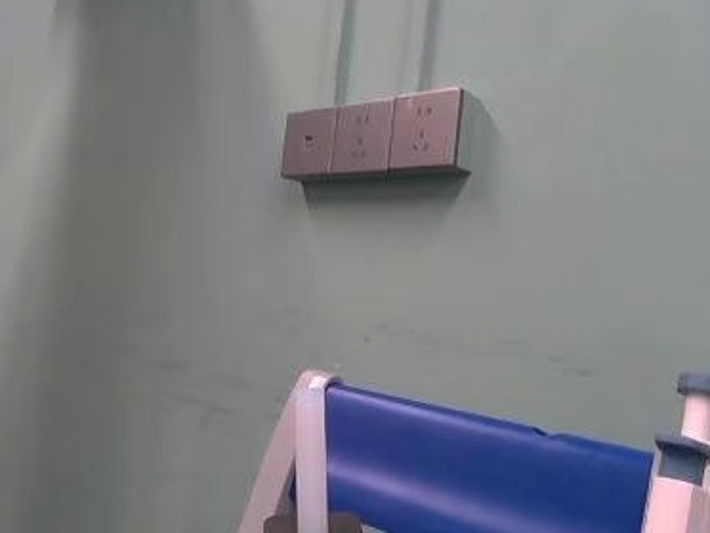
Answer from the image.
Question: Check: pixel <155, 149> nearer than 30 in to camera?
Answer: no

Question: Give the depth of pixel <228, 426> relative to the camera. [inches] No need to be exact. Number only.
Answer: 41

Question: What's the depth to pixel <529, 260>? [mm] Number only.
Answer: 795

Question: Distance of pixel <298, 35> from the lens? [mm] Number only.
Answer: 1053

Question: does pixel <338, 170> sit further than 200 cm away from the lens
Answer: no

